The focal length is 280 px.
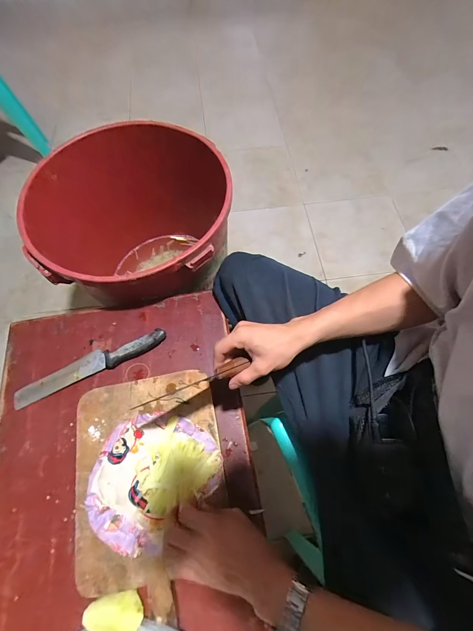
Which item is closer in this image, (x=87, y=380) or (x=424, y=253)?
(x=424, y=253)

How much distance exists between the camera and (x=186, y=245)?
1.03 metres

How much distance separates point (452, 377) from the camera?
0.32 m

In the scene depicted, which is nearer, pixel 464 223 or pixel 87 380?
pixel 464 223

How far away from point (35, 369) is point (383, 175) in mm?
1665

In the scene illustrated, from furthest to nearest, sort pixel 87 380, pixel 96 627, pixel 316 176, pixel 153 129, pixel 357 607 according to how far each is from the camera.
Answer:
pixel 316 176
pixel 153 129
pixel 87 380
pixel 96 627
pixel 357 607

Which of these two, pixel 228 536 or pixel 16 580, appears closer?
pixel 228 536

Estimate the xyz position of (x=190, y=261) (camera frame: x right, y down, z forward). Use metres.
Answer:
(-0.087, -0.104, 0.535)

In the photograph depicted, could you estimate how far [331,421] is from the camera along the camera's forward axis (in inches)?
16.99

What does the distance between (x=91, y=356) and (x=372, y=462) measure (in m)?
0.51

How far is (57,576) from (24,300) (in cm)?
95.7

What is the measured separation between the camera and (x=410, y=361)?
16.77 inches

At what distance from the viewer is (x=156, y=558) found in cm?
39.0

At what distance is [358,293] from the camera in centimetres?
41.1

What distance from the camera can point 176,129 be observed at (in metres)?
0.67

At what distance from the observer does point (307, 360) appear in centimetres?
46.8

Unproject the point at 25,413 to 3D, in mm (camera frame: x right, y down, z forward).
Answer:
(-385, 178, 510)

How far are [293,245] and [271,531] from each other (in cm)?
100.4

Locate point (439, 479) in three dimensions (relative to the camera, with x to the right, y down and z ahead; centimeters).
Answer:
(23.8, 19.3, 32.8)

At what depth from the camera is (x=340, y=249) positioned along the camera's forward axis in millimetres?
1166

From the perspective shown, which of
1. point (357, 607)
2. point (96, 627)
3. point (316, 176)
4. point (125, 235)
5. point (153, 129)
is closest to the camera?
point (357, 607)

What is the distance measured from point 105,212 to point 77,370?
1.607 ft

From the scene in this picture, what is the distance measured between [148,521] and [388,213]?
4.396 ft
